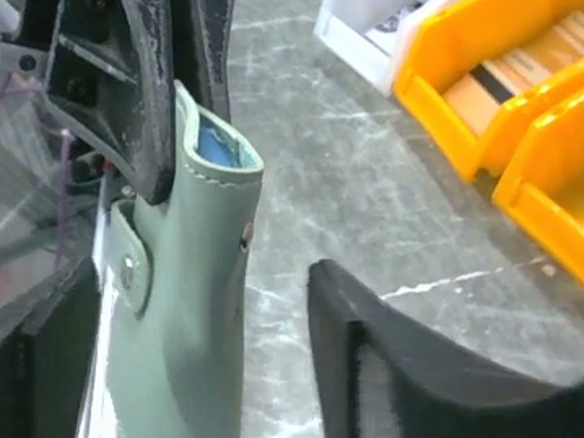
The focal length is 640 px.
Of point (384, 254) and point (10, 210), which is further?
point (10, 210)

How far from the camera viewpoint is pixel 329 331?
12.9 cm

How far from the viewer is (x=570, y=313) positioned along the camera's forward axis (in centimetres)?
43.3

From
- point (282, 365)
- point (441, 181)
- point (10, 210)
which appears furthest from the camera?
point (10, 210)

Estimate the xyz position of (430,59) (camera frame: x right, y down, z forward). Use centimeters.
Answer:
(11.1, -13.0, 52.7)

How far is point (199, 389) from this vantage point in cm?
16.3

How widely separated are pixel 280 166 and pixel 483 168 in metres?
0.184

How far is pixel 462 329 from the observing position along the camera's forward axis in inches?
17.71

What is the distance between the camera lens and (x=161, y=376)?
0.167 m

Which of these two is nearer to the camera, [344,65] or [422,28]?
[422,28]

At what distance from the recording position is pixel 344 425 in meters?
0.117

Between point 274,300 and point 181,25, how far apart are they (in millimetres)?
342

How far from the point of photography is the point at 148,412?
17.4 cm

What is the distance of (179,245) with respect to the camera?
154mm

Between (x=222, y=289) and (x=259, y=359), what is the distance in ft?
1.131

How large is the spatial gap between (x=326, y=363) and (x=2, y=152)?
2.531ft

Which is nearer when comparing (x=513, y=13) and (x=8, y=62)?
(x=8, y=62)

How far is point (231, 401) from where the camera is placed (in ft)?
0.553

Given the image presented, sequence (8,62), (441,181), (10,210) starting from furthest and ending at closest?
(10,210) > (441,181) > (8,62)

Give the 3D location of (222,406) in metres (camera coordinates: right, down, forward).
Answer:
(-0.018, 0.048, 0.167)

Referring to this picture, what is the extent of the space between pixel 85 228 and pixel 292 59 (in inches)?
11.00

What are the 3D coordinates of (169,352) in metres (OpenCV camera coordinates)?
(-0.031, 0.034, 0.163)

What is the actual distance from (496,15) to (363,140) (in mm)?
146
